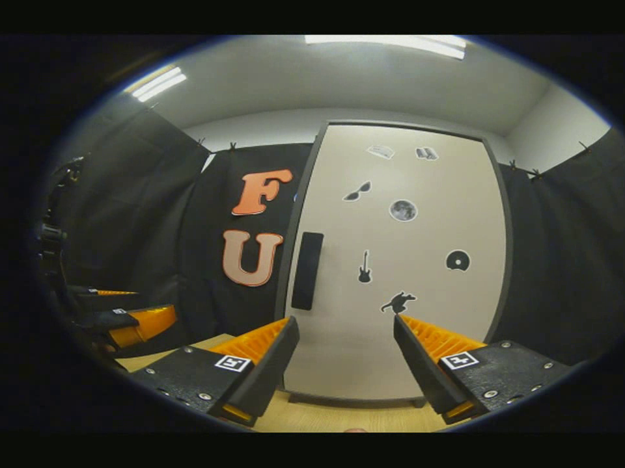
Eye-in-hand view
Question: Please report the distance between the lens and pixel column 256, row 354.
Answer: 9.2 centimetres

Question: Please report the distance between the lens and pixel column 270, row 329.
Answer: 12.4 centimetres

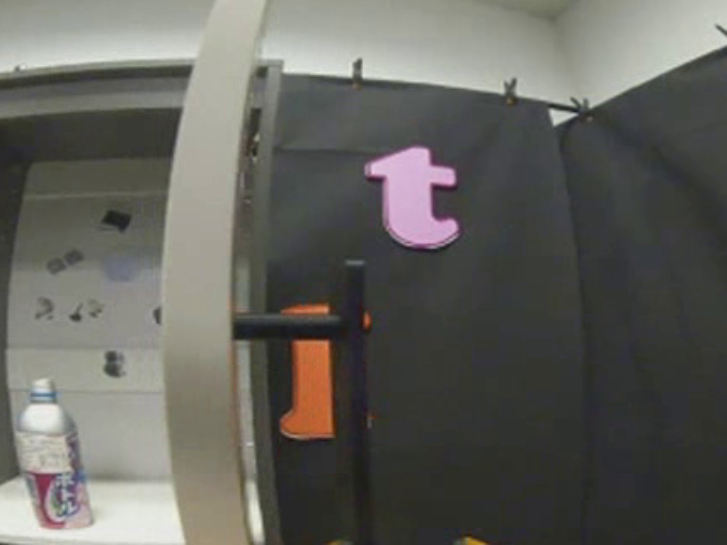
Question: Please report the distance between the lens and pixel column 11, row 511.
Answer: 51.3 centimetres

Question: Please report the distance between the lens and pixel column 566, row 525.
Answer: 106.8 centimetres

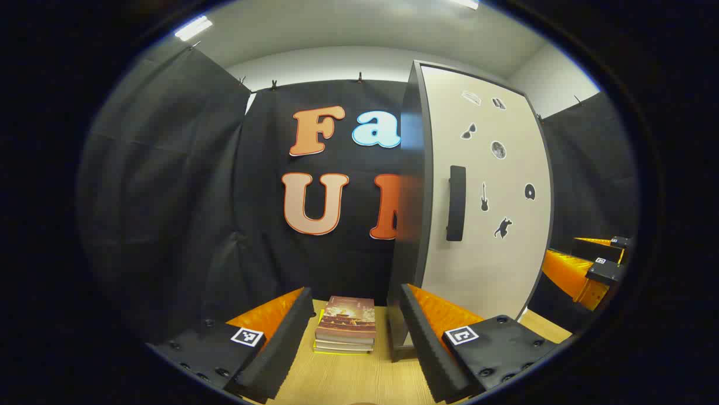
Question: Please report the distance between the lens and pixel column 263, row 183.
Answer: 88.2 centimetres

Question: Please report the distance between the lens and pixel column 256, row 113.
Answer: 88.4 centimetres

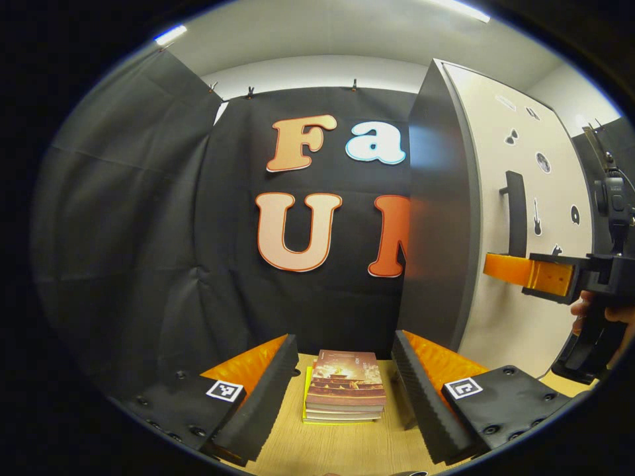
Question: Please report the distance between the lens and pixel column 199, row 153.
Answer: 80.7 centimetres

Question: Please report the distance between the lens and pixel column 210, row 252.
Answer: 80.3 centimetres

